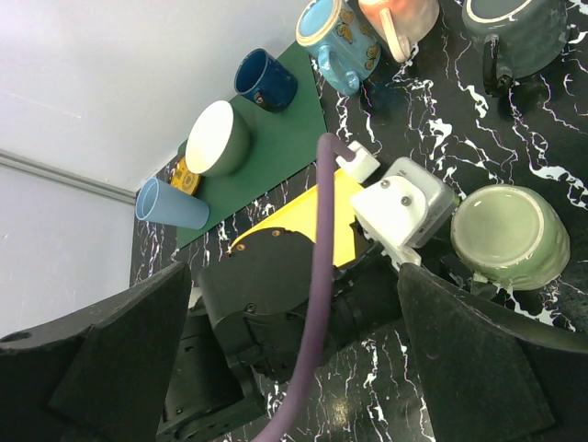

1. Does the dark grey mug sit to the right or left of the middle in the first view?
Right.
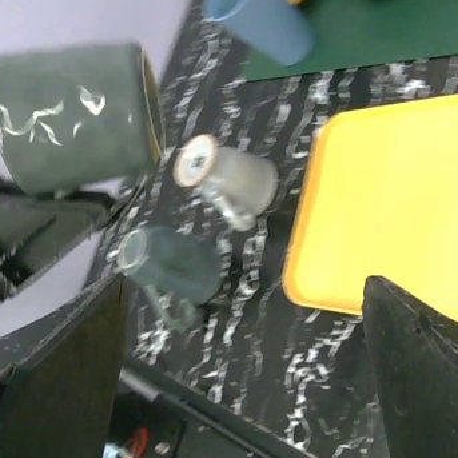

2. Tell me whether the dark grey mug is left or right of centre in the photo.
Left.
